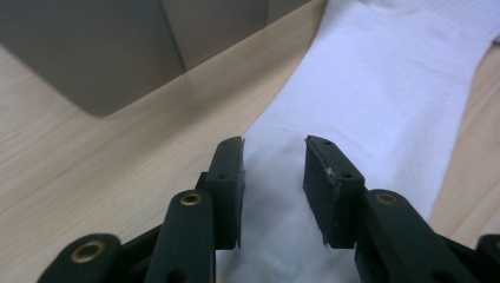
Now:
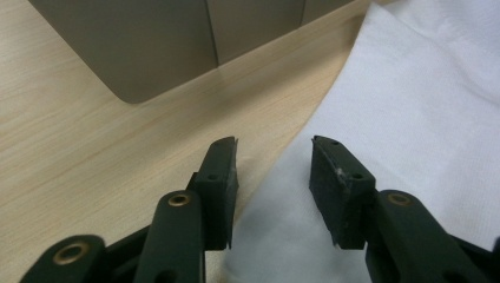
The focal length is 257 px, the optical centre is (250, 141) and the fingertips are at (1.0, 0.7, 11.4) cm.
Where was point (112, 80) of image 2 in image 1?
[74, 95]
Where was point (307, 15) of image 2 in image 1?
[271, 15]
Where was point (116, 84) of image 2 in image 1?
[79, 98]
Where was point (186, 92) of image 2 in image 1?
[155, 100]
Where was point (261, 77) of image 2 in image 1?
[229, 80]
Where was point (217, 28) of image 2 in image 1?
[179, 35]
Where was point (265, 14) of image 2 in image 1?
[228, 17]
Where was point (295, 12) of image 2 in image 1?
[258, 13]
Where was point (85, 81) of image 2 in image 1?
[48, 97]
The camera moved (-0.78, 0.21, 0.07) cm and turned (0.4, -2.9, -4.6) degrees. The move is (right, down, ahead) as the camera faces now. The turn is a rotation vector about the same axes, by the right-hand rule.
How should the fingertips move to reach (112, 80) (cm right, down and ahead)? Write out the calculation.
Match in image 1: (74, 95)
Lens distortion: small
Without the rotation = (74, 95) rotated by (-0.4, 2.9, 4.6) degrees = (97, 85)
Parallax in x = 97 - 112 = -15 px
Pixels from centre = 97 - 250 = -153 px
Depth = (focal length * move right - pixels from centre * move ahead) / parallax = (257 * (-0.78) - (-153) * 0.07) / (-15) = (-200.46 - (-10.71)) / (-15) = -189.75 / (-15) = 12.7 cm
Right of the camera = (x - centre x) * depth / focal length = (112 - 250) * 12.7 / 257 = -6.8 cm
Down from the camera = (y - centre y) * depth / focal length = (80 - 141) * 12.7 / 257 = -3.0 cm
From the fingertips = (right, down, depth) - fingertips = (-6.8, -3.0, 12.7) - (1.0, 0.7, 11.4) = (-7.8, -3.7, 1.3) cm
Is that point where the fingertips would close? no
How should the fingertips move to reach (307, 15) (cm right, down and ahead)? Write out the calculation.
Match in image 1: (271, 15)
Lens distortion: small
Without the rotation = (271, 15) rotated by (-0.4, 2.9, 4.6) degrees = (294, 19)
Parallax in x = 294 - 307 = -13 px
Pixels from centre = 294 - 250 = 44 px
Depth = (focal length * move right - pixels from centre * move ahead) / parallax = (257 * (-0.78) - 44 * 0.07) / (-13) = (-200.46 - 3.08) / (-13) = -203.54 / (-13) = 15.7 cm
Right of the camera = (x - centre x) * depth / focal length = (307 - 250) * 15.7 / 257 = 3.5 cm
Down from the camera = (y - centre y) * depth / focal length = (15 - 141) * 15.7 / 257 = -7.7 cm
From the fingertips = (right, down, depth) - fingertips = (3.5, -7.7, 15.7) - (1.0, 0.7, 11.4) = (2.5, -8.4, 4.3) cm
Is that point where the fingertips would close? no
